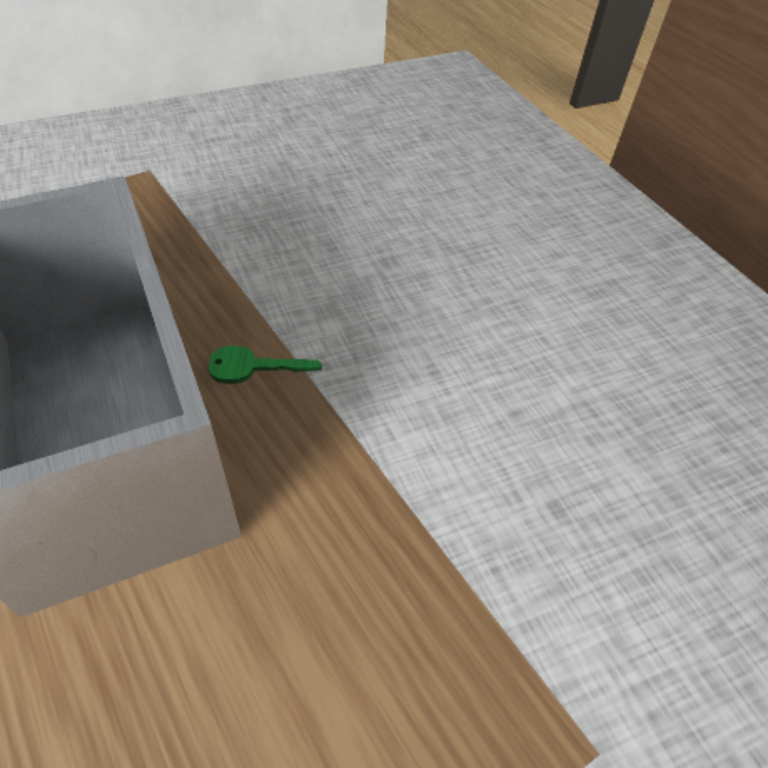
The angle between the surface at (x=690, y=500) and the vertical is 90 degrees.
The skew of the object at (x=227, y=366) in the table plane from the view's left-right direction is 1 degree.
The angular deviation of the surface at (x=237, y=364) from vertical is 90 degrees.
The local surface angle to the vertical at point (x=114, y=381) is 90 degrees.
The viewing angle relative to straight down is 41 degrees.
